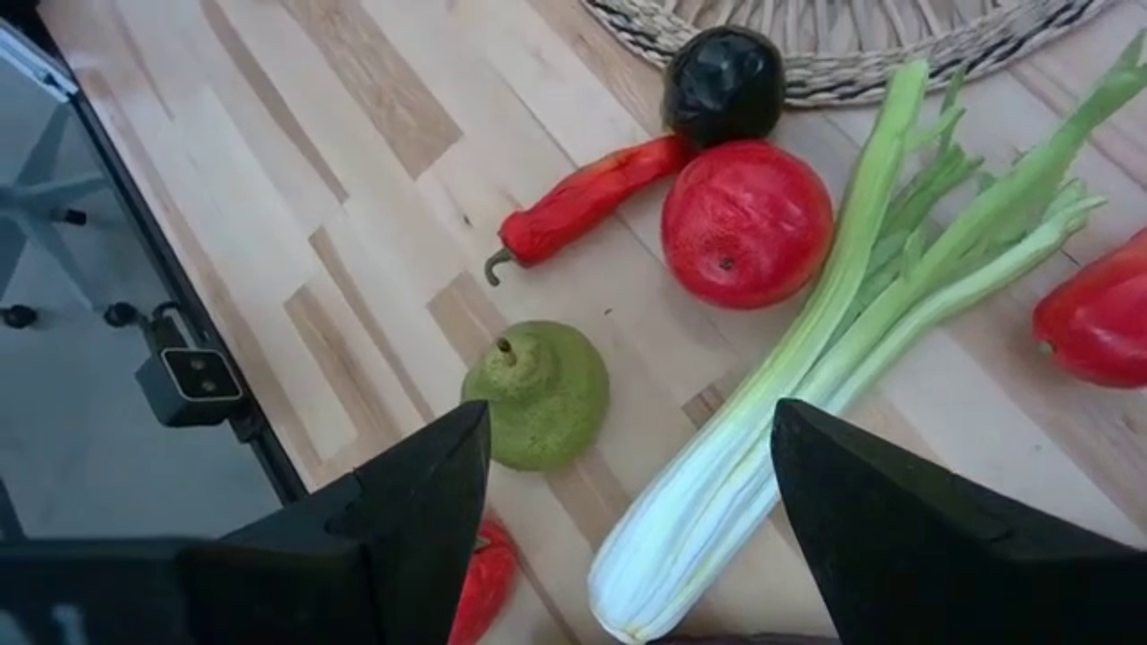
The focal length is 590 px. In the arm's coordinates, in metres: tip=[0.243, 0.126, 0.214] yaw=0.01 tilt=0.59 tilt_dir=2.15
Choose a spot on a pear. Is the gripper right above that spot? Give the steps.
Pear: pixel (540, 377)
Going straight down, the gripper lands at: (731, 406)
Offset right in the picture ≈ -0.080 m
Offset up in the picture ≈ 0.013 m
Picture right, in the arm's axes = (cos(yaw), sin(yaw)) = (cos(0.01), sin(0.01)) = (1.000, 0.010)
Picture up, in the arm's axes = (-sin(yaw), cos(yaw)) = (-0.010, 1.000)
Move = offset right × picture right + offset up × picture up = -0.080 × (1.000, 0.010) + 0.013 × (-0.010, 1.000) = (-0.080, 0.012) m
New position = tip + move = (0.243, 0.126) + (-0.080, 0.012) = (0.163, 0.138) m
Length of the move = √((-0.080)² + 0.012²) = 0.081 m
Lined up (within 0.02 m)? 0.081 ≥ 0.02, so no
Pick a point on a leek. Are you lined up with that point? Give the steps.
Leek: pixel (902, 280)
Going straight down, the gripper lands at: (731, 406)
Offset right in the picture ≈ 0.079 m
Offset up in the picture ≈ 0.058 m
Picture right, in the arm's axes = (cos(yaw), sin(yaw)) = (cos(0.01), sin(0.01)) = (1.000, 0.010)
Picture up, in the arm's axes = (-sin(yaw), cos(yaw)) = (-0.010, 1.000)
Move = offset right × picture right + offset up × picture up = 0.079 × (1.000, 0.010) + 0.058 × (-0.010, 1.000) = (0.078, 0.059) m
New position = tip + move = (0.243, 0.126) + (0.078, 0.059) = (0.321, 0.185) m
Length of the move = √(0.078² + 0.059²) = 0.098 m
Lined up (within 0.02 m)? 0.098 ≥ 0.02, so no
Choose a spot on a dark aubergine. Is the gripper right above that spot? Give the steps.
Dark aubergine: pixel (723, 101)
Going straight down, the gripper lands at: (731, 406)
Offset right in the picture ≈ 0.001 m
Offset up in the picture ≈ 0.149 m
Picture right, in the arm's axes = (cos(yaw), sin(yaw)) = (cos(0.01), sin(0.01)) = (1.000, 0.010)
Picture up, in the arm's axes = (-sin(yaw), cos(yaw)) = (-0.010, 1.000)
Move = offset right × picture right + offset up × picture up = 0.001 × (1.000, 0.010) + 0.149 × (-0.010, 1.000) = (0.000, 0.149) m
New position = tip + move = (0.243, 0.126) + (0.000, 0.149) = (0.243, 0.275) m
Length of the move = √(0.000² + 0.149²) = 0.149 m
Lined up (within 0.02 m)? 0.149 ≥ 0.02, so no
